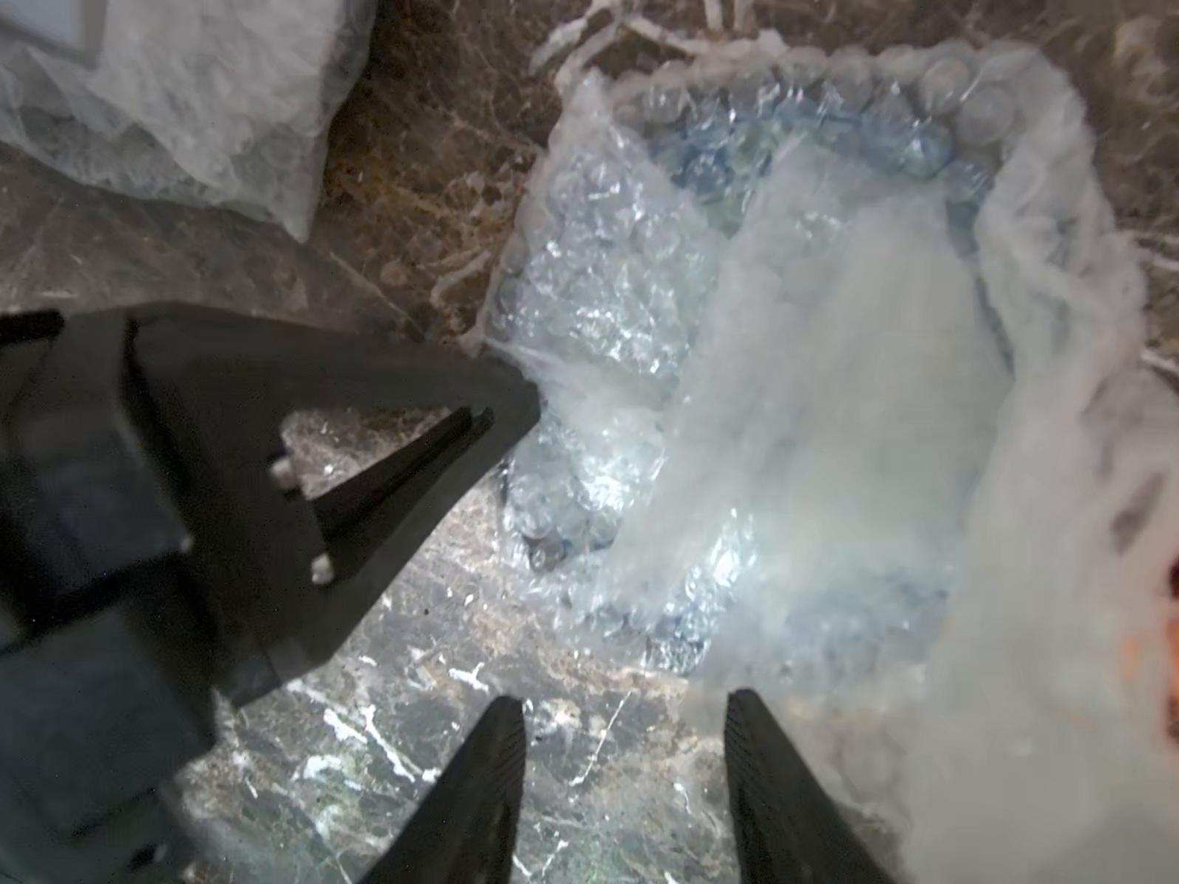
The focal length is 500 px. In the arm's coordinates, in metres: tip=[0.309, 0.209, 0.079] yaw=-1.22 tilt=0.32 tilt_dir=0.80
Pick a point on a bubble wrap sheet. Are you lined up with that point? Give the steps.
Bubble wrap sheet: pixel (200, 112)
Going straight down, the gripper lands at: (650, 591)
Error right in the picture ≈ -0.116 m
Error up in the picture ≈ 0.120 m
Picture right, in the arm's axes = (cos(yaw), sin(yaw)) = (cos(-1.22), sin(-1.22)) = (0.344, -0.939)
Picture up, in the arm's axes = (-sin(yaw), cos(yaw)) = (0.939, 0.344)
Move = error right × picture right + error up × picture up = -0.116 × (0.344, -0.939) + 0.120 × (0.939, 0.344) = (0.073, 0.150) m
Goal = tip + move = (0.309, 0.209) + (0.073, 0.150) = (0.382, 0.359) m
Length of the move = √(0.073² + 0.150²) = 0.167 m
Lined up (within 0.02 m)? 0.167 ≥ 0.02, so no
